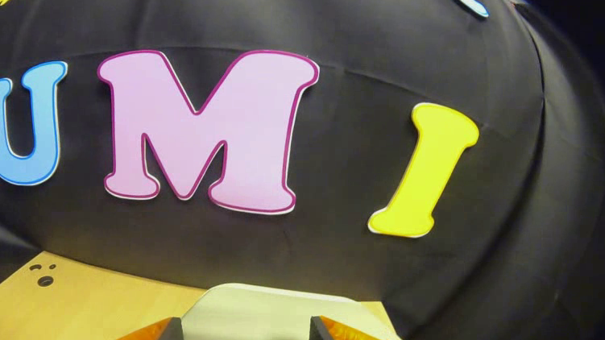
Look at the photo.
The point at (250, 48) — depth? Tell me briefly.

Looking through the camera, the point at (250, 48) is about 13.7 in away.

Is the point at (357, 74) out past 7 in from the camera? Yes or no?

Yes

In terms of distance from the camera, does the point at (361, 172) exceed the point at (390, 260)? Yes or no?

No

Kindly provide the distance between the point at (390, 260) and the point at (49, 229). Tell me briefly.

The real-world distance between the point at (390, 260) and the point at (49, 229) is approximately 33.8 in.

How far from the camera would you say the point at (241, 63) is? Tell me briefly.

Looking through the camera, the point at (241, 63) is about 13.8 in away.

